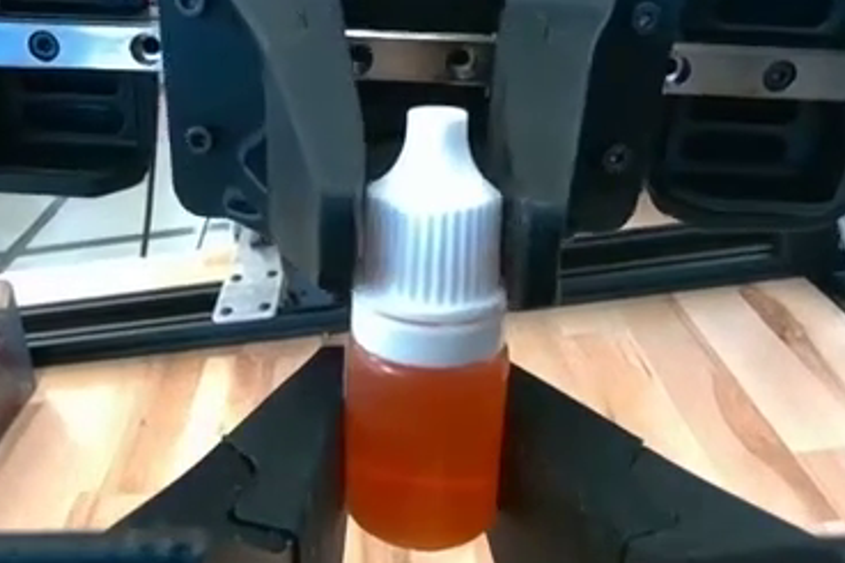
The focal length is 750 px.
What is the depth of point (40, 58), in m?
0.145
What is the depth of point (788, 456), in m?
0.397
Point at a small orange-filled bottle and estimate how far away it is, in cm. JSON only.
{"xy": [423, 357], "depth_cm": 7.5}
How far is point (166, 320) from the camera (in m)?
0.593
